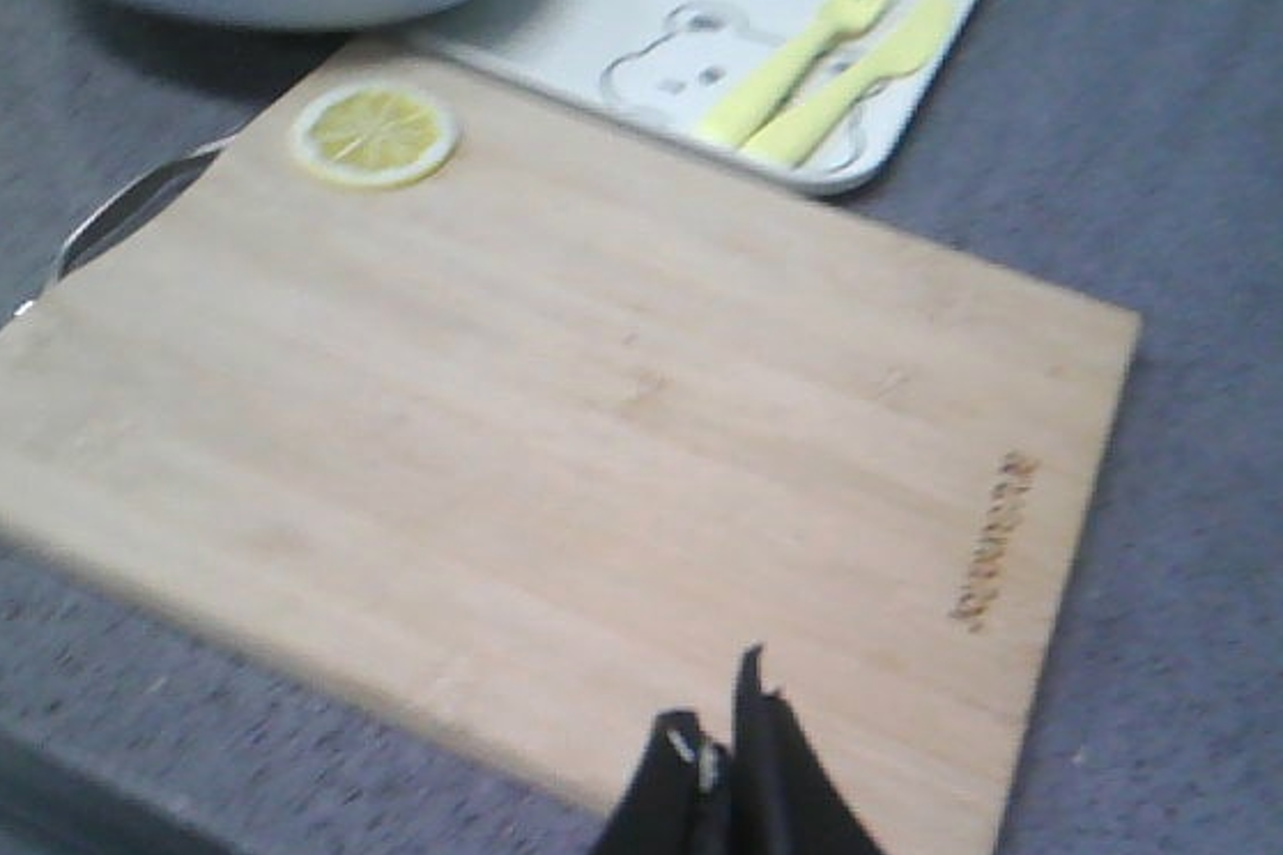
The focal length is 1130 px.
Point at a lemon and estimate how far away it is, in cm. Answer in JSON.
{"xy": [373, 132], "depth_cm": 42.3}
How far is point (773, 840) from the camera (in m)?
0.086
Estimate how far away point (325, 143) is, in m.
0.416
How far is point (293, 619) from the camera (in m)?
0.303
